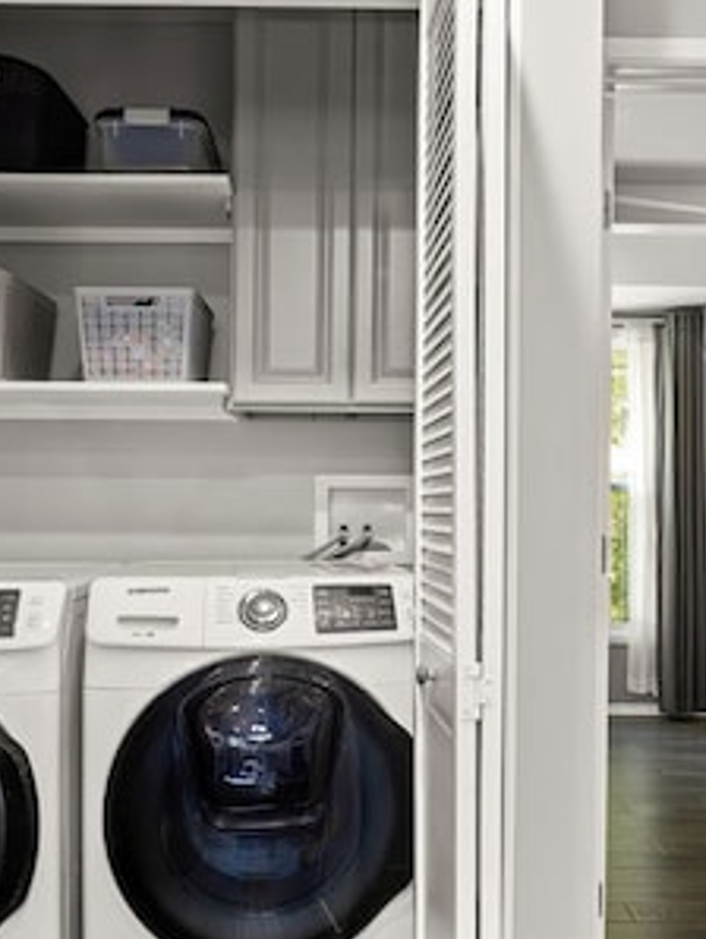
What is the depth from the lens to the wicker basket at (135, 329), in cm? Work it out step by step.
Edges: (77, 334), (213, 334)
True size across the view ~ 30.3 cm
Size in pixels = 213 - 77 = 136 px
Focal length ~ 1200 px
Depth = focal length * true size / size in pixels = 1200 * 30.3 / 136 = 267.4 cm
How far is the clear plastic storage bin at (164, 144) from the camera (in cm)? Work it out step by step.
Edges: (87, 140), (217, 140)
True size across the view ~ 28.1 cm
Size in pixels = 217 - 87 = 130 px
Depth = focal length * true size / size in pixels = 1200 * 28.1 / 130 = 259.4 cm
